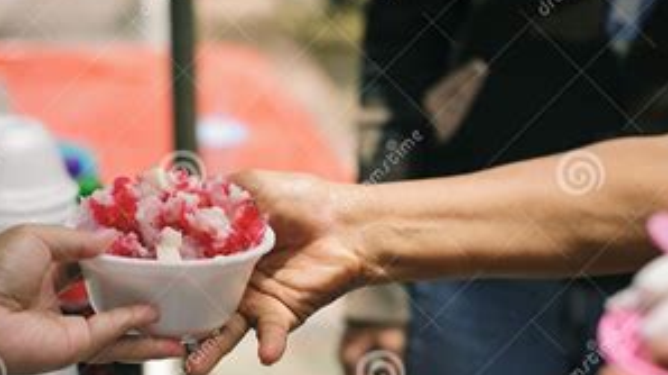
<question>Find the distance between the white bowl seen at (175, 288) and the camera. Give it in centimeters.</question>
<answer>I'd say 102.2 cm.</answer>
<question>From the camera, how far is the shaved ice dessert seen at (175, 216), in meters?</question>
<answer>Its depth is about 1.027 m.</answer>
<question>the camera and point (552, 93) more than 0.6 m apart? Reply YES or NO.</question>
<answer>YES</answer>
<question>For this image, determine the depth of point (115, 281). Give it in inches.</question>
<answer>Somewhere near 40.5 in.</answer>
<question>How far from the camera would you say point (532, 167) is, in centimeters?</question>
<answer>Approximately 112.7 cm.</answer>
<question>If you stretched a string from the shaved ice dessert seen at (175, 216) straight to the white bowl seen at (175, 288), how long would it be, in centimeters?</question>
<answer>My estimate is 4.3 cm.</answer>
